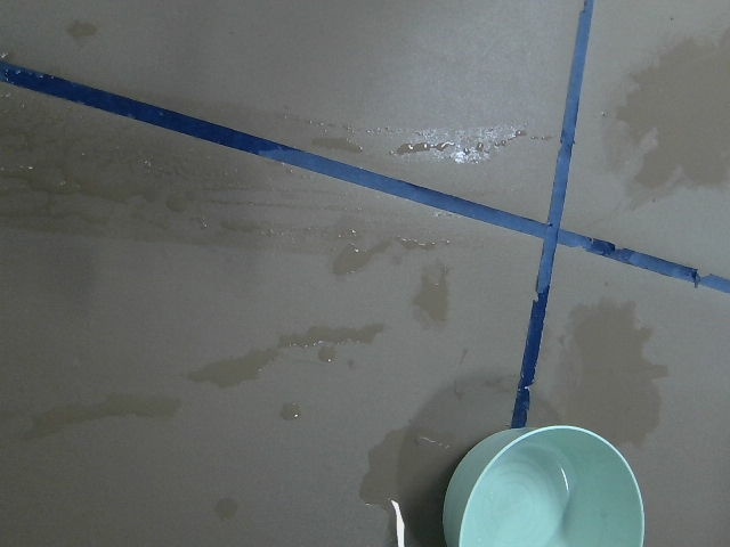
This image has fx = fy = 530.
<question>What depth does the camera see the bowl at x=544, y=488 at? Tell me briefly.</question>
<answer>Roughly 33.1 centimeters from the viewpoint.</answer>
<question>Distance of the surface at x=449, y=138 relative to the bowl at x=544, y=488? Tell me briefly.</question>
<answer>They're about 22.6 centimeters apart.</answer>
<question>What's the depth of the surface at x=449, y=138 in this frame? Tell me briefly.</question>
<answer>It's 33.0 centimeters away.</answer>
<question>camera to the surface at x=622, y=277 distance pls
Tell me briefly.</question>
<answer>The depth is 36.3 centimeters.</answer>
